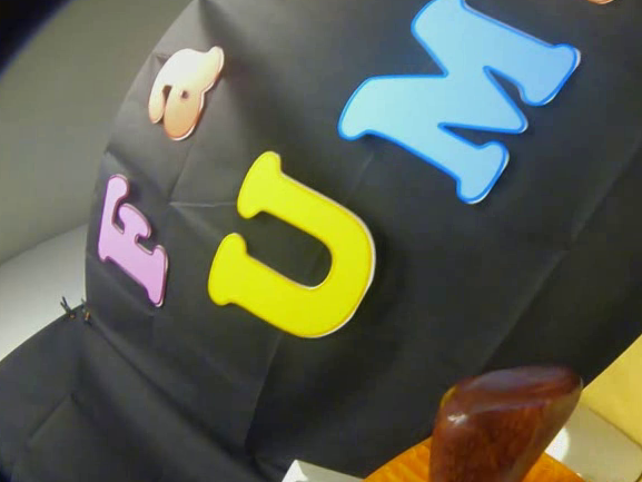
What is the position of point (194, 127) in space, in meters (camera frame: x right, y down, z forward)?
(-0.296, -0.271, 0.709)

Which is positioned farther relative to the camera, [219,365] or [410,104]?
[219,365]

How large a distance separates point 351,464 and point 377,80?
0.891 m

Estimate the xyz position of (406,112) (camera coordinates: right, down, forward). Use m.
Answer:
(0.117, -0.231, 0.528)

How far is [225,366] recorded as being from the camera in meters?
0.772

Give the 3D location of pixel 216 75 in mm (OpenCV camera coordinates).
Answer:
(-262, -389, 670)

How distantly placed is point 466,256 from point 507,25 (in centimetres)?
44.9

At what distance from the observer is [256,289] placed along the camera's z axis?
0.687 metres

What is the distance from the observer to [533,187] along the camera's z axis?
1.527 feet

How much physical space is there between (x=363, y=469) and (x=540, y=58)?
3.289ft

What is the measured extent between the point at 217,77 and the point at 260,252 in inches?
16.81

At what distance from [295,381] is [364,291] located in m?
0.281

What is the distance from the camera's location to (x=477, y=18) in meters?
0.450

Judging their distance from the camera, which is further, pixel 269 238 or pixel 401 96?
pixel 269 238

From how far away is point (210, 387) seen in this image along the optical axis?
32.03 inches

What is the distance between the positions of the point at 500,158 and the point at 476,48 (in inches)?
8.56

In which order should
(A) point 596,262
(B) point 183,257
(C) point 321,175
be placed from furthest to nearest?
(B) point 183,257
(C) point 321,175
(A) point 596,262

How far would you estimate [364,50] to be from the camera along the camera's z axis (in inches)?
21.18

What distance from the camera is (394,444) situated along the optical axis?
0.641 metres

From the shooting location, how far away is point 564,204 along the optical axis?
17.60 inches

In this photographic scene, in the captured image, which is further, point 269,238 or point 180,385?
point 180,385

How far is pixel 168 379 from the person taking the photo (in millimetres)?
856

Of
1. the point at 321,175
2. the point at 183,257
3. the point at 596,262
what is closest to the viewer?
the point at 596,262
